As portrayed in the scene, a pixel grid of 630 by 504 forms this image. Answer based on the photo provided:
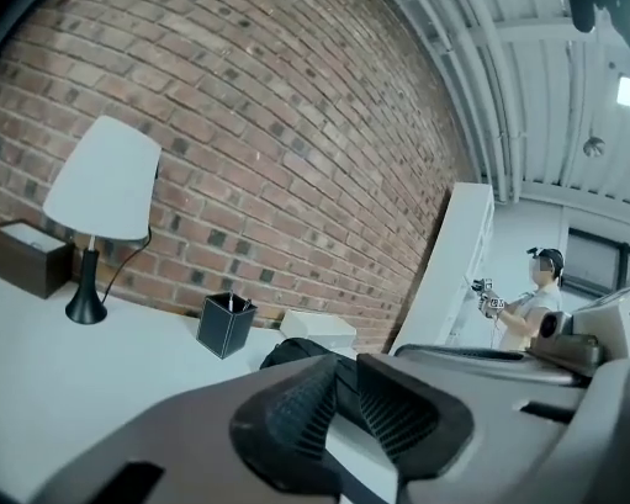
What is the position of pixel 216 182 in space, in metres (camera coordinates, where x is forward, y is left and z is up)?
(0.462, 0.261, 0.182)

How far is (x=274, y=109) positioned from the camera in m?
0.482

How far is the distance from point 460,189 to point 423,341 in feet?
3.530

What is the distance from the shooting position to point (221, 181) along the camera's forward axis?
0.468m

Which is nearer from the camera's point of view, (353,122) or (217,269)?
(217,269)

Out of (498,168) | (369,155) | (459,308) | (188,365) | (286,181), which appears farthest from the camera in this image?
(498,168)

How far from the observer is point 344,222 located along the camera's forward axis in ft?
2.346

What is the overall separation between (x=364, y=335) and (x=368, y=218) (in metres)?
0.659

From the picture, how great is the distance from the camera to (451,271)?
94.2cm

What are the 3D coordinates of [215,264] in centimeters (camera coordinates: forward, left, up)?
(50.4, 28.2, -3.2)

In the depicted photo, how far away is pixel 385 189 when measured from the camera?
0.794 m

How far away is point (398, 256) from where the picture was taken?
97.5 centimetres

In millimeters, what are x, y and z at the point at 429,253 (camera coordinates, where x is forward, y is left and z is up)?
(1198, -830, 0)

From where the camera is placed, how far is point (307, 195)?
1.999 feet

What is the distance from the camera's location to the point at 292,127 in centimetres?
52.6

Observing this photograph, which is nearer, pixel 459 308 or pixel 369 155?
pixel 369 155

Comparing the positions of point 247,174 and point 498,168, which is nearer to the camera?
point 247,174

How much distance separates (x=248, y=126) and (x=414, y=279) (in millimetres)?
1229

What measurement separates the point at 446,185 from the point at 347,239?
1.031 m

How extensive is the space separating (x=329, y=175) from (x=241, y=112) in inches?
13.38

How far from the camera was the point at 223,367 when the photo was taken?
0.348 m

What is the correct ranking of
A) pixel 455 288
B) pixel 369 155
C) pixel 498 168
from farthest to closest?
pixel 498 168 > pixel 455 288 > pixel 369 155

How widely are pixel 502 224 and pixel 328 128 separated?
2.370 meters
